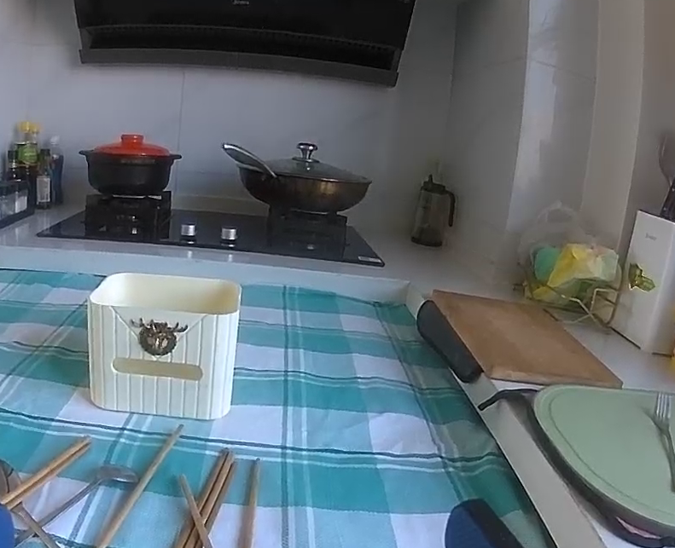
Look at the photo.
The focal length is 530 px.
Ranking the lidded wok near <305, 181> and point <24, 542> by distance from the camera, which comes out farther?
The lidded wok near <305, 181>
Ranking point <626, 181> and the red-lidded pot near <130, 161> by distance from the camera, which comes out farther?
The red-lidded pot near <130, 161>
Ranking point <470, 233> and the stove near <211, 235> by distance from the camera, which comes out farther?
Point <470, 233>
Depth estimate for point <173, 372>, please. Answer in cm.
52.3 cm
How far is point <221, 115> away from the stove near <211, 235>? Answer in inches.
19.5 in
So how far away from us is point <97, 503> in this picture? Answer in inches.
14.9 in
